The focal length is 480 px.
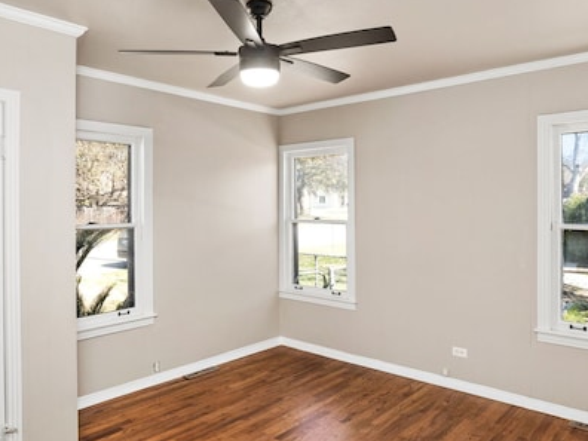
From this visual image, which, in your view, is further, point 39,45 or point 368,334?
point 368,334

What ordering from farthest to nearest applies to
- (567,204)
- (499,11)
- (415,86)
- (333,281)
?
(333,281)
(415,86)
(567,204)
(499,11)

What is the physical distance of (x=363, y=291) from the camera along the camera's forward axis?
4.67 metres

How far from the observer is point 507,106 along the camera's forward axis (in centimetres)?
373

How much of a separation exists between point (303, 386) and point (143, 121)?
2.68 m

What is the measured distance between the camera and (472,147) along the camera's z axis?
3.92m

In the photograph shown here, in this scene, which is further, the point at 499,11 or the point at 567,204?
the point at 567,204

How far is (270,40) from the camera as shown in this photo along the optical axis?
305 centimetres

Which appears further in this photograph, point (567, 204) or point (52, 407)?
point (567, 204)

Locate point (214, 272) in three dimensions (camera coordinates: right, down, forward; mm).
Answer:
(-784, 511, 4711)

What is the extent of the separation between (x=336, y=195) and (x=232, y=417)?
238cm

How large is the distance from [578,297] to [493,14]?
7.09 ft

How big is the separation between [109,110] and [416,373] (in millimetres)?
3466

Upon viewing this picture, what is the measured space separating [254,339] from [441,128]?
2838 mm

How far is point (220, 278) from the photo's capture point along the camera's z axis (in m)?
4.76

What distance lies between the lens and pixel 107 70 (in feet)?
12.3

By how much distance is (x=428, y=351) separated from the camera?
4.22 metres

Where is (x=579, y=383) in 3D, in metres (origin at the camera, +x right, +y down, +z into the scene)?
(2.05, 1.17, 3.46)

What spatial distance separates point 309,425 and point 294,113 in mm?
3150

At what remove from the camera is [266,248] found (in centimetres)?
522

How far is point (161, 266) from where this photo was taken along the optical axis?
4.26 metres

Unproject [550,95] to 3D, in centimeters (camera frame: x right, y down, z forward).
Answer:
(189, -92, 352)

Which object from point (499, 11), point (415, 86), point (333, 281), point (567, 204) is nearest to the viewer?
point (499, 11)
